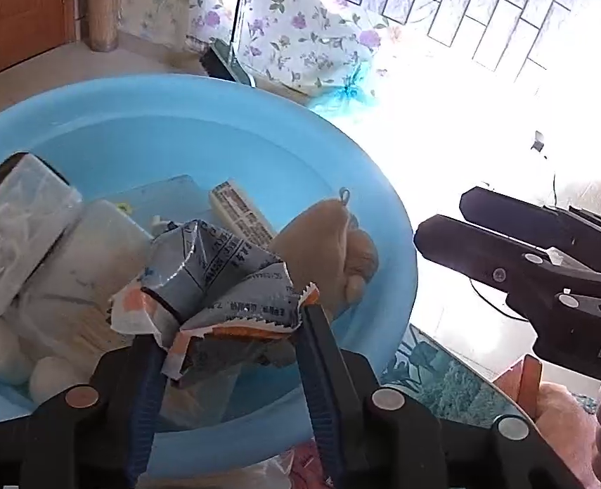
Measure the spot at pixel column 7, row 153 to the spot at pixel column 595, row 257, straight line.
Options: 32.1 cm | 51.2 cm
32.1 cm
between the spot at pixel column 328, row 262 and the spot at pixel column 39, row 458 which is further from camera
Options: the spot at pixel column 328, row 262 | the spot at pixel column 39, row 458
the spot at pixel column 328, row 262
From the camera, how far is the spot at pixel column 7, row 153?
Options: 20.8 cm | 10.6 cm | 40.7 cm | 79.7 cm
20.8 cm
